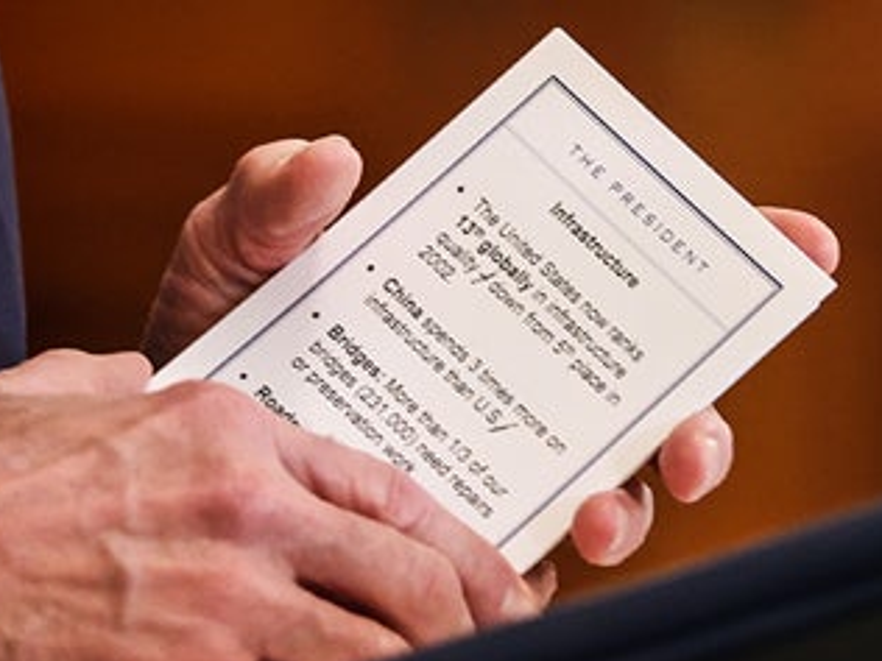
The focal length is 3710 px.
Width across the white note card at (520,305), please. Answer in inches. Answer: 3.9 in
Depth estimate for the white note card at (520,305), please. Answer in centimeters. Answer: 92.4 cm
